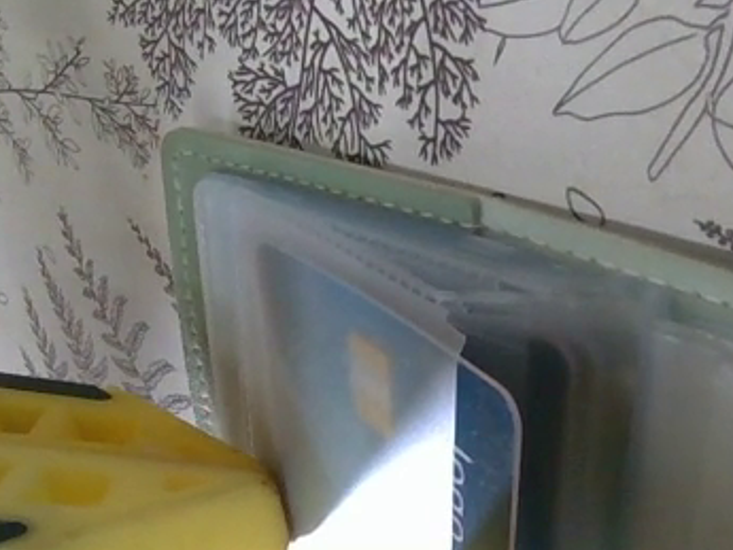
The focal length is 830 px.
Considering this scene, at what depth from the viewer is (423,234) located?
0.102 m

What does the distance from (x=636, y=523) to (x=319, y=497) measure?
0.179ft

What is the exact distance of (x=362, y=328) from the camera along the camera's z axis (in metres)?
0.108

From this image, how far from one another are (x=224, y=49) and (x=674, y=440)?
0.276 feet

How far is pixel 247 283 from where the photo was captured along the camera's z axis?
0.132 meters

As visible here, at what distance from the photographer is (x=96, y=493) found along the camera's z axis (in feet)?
0.382

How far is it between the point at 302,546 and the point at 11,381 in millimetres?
55

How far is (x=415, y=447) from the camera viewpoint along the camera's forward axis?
4.10 inches

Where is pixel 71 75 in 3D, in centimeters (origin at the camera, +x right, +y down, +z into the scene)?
(-5.4, -3.6, 16.1)

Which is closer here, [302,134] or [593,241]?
[593,241]

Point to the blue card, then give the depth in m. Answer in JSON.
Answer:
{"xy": [481, 489], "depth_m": 0.088}

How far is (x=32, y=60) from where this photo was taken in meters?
0.171

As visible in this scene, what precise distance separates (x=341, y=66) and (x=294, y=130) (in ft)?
0.046

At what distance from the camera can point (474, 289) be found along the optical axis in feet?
0.307

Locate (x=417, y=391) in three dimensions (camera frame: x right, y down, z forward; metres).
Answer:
(0.006, 0.014, 0.101)

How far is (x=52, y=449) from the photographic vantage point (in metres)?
0.122

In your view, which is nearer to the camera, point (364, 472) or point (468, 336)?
point (468, 336)

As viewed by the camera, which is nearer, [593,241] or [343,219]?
[593,241]
